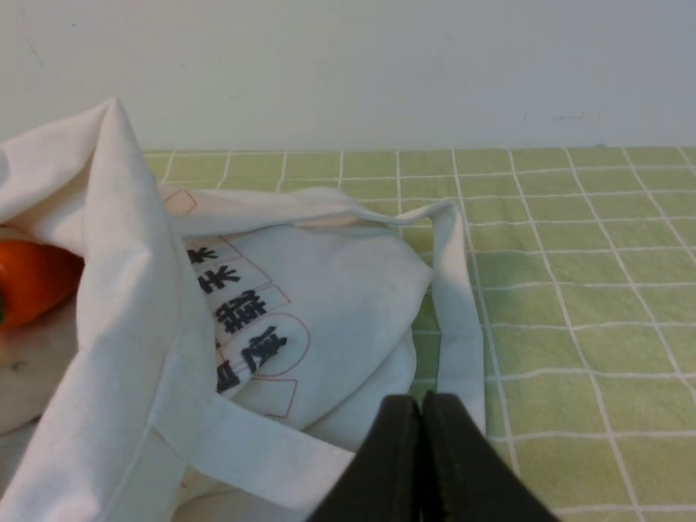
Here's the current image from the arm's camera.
Is the point at [679, 483] less than 5 inches out from the lens? Answer yes or no. no
How far apart are the point at [645, 249] and the point at [148, 108] in real space, point to point (inches)? Reply in plain English. Roughly 14.8 inches in a straight line.
Tell me the distance from the viewpoint to the point at [148, 108]. Measure in inches. Reply in plain English. Somewhere near 20.3 inches.
Give me the depth of the point at [499, 375]. Measure in inches. Reply in plain English. Maybe 12.9 inches.
What's the range from the camera to the point at [645, 249] (inches)? Reply in plain English. 16.2 inches, roughly.
